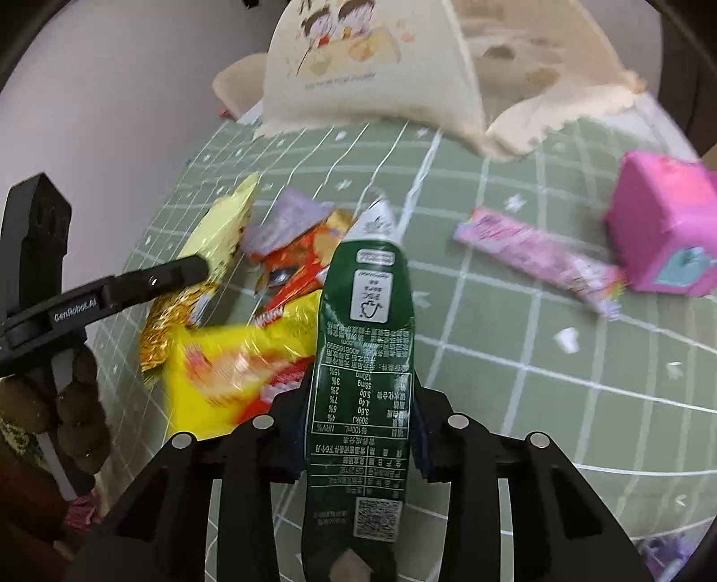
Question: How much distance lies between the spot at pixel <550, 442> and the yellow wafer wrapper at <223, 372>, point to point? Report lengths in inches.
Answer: 6.1

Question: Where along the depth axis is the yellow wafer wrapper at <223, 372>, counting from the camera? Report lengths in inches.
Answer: 5.4

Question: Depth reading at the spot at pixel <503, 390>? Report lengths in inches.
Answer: 5.1

